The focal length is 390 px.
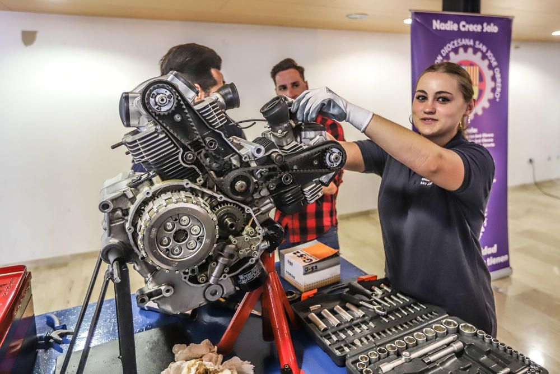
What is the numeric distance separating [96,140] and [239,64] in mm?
1717

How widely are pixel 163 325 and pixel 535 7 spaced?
14.9 feet

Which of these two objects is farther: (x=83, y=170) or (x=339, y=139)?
(x=83, y=170)

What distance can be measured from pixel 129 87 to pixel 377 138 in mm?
3391

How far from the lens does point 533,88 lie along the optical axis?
646 centimetres

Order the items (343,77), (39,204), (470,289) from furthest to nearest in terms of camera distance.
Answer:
(343,77) > (39,204) > (470,289)

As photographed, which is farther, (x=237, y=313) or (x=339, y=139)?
(x=339, y=139)

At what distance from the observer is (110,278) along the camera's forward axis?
1038mm

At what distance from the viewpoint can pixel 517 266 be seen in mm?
3621

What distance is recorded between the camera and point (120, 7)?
10.8 ft

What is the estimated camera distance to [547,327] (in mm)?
2645

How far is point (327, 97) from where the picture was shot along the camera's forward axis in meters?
1.20

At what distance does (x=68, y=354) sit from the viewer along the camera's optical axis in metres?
1.02

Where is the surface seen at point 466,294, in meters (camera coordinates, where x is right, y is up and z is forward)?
(0.65, -0.37, 1.35)

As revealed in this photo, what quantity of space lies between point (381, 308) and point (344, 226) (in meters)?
3.64

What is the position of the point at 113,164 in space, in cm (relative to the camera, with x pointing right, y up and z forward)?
(-173, 24, 404)

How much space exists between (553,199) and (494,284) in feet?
11.5

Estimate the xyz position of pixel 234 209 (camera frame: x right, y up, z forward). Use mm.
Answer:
(-124, -62, 1064)

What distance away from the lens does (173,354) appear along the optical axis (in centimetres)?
123

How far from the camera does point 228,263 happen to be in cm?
107

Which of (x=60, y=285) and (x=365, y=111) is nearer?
(x=365, y=111)

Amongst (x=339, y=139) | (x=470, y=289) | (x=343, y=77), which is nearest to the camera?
(x=470, y=289)

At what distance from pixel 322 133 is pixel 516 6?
3856 mm
